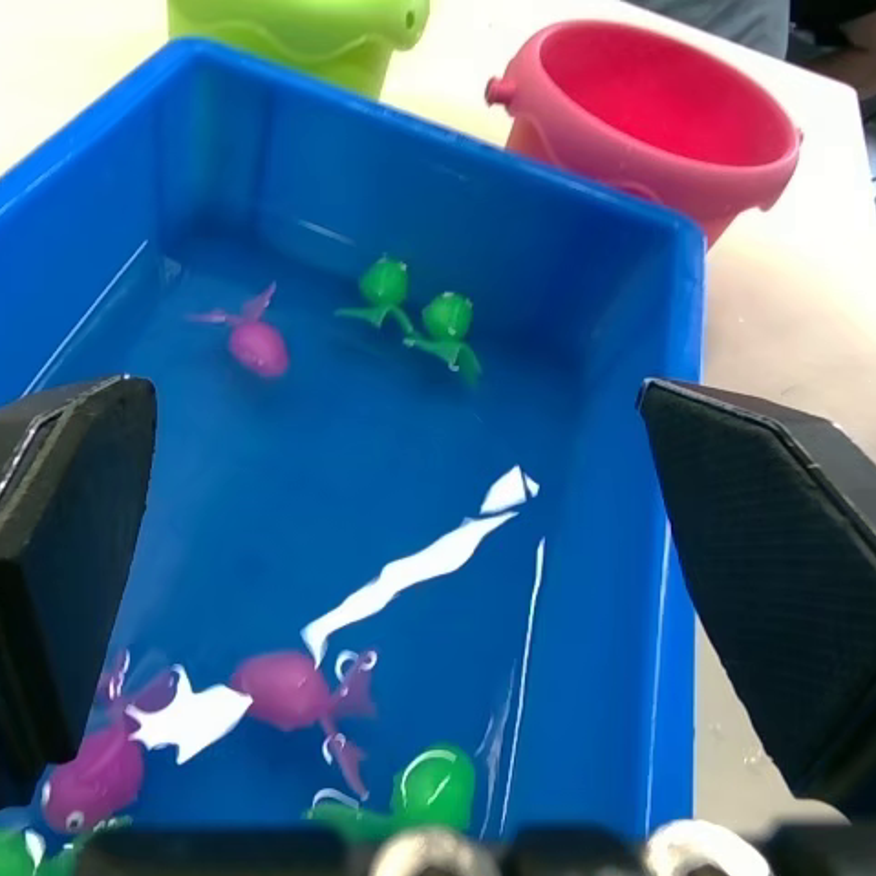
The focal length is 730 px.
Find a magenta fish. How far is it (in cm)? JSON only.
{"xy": [256, 346], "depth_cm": 24.8}
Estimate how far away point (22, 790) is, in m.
0.067
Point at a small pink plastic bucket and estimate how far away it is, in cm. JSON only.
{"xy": [622, 105], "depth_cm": 32.2}
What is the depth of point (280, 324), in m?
0.271
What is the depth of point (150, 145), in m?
0.238
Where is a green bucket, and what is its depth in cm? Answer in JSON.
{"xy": [339, 41], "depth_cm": 27.0}
